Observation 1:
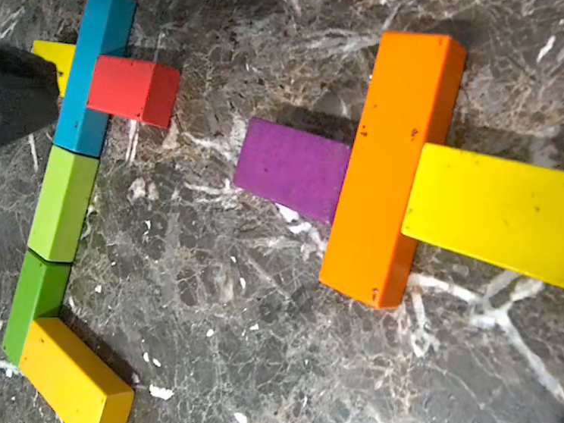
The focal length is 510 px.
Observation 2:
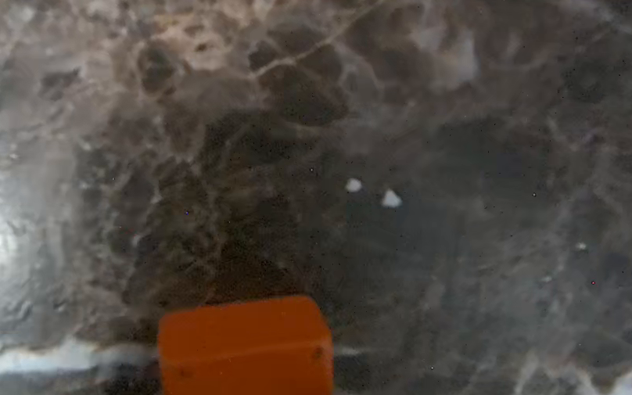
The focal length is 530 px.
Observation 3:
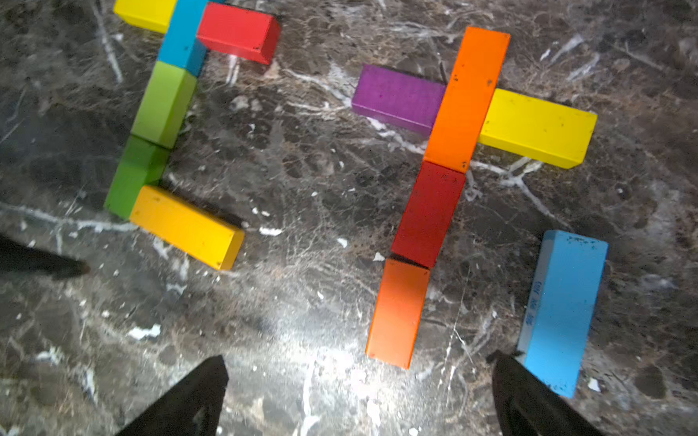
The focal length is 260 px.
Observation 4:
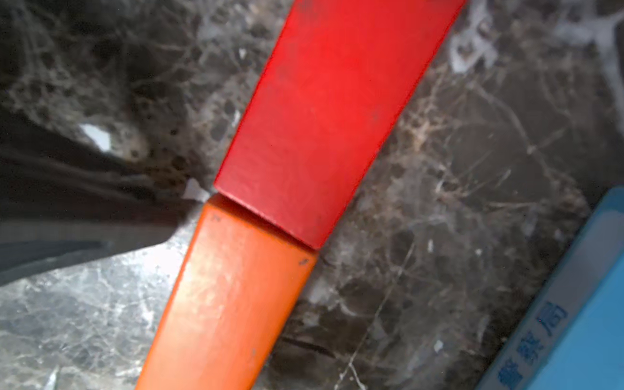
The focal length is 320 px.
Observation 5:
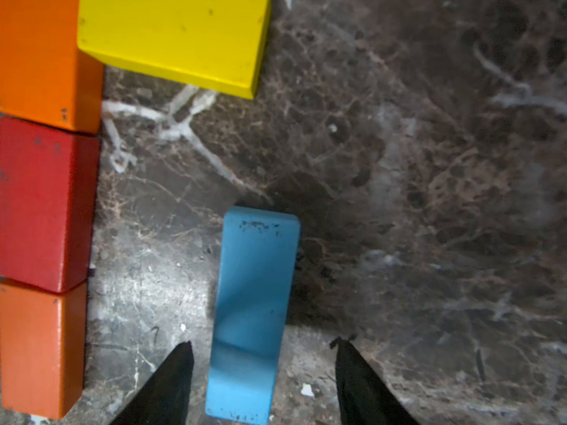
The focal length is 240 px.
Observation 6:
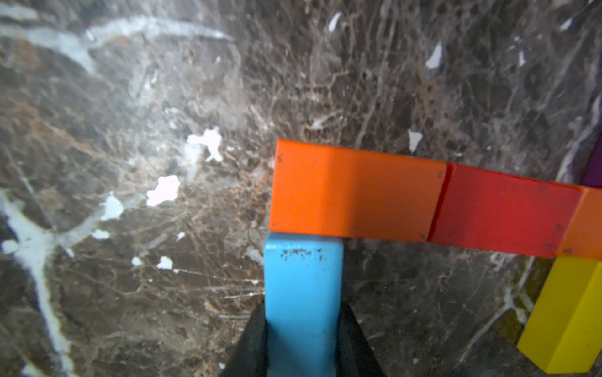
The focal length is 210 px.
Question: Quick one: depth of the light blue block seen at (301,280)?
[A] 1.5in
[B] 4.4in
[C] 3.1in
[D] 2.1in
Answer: C

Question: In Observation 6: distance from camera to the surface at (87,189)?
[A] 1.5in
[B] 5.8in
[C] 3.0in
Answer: C

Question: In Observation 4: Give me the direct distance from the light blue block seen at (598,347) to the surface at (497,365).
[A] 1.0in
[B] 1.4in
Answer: A

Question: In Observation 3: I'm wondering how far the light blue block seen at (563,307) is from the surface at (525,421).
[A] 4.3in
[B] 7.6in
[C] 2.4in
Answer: A

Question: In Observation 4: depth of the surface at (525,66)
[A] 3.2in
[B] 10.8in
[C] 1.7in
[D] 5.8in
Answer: A

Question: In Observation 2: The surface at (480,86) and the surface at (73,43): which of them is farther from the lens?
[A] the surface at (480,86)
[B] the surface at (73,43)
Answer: A

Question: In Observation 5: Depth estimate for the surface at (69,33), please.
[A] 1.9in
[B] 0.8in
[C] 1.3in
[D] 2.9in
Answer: D

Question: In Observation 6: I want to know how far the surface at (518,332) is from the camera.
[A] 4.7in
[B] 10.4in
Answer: A

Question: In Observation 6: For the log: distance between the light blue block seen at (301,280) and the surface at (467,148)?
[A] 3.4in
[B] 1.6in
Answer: A

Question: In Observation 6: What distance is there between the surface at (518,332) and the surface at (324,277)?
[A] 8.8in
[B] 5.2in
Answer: B

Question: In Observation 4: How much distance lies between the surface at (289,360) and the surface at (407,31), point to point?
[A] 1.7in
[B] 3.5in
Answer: B

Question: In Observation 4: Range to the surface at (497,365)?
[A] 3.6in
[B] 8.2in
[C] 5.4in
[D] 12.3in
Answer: A

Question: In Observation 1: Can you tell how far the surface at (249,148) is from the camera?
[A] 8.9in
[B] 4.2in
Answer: A

